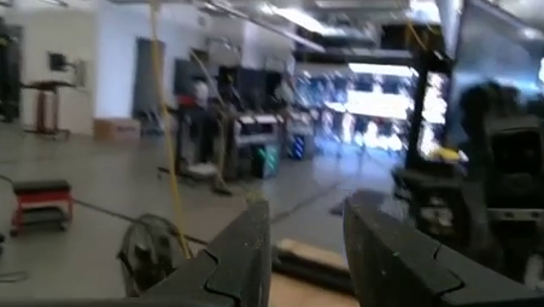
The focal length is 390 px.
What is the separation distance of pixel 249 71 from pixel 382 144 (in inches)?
88.66

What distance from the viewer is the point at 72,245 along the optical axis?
281.7 centimetres

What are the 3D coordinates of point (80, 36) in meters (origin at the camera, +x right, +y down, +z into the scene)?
(-3.097, -1.879, 6.189)

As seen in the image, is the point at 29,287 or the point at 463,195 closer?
the point at 463,195

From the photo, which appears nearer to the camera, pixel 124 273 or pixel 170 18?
pixel 124 273

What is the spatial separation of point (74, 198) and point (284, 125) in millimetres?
3118

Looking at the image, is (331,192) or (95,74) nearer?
(331,192)

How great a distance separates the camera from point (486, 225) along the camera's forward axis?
326 millimetres

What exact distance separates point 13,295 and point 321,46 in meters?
5.003

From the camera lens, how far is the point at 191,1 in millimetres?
5962

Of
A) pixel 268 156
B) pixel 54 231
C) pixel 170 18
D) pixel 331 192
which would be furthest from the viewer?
pixel 170 18

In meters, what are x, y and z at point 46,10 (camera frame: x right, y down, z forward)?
(-3.581, -2.268, 6.051)

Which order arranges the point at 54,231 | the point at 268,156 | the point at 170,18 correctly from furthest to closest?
the point at 170,18
the point at 268,156
the point at 54,231

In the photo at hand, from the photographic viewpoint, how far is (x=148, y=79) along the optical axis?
6.601 m

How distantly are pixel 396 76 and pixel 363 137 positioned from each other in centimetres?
99.6

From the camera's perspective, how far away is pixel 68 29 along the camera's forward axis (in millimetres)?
6144

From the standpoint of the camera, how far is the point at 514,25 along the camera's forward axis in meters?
1.293

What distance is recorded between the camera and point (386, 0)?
5554mm

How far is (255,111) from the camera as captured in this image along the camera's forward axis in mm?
5566

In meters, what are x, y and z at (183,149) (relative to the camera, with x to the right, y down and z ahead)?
(-1.179, -0.058, 5.224)

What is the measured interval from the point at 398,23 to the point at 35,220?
5.145 meters

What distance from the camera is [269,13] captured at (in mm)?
6004

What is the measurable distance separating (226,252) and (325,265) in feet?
2.523
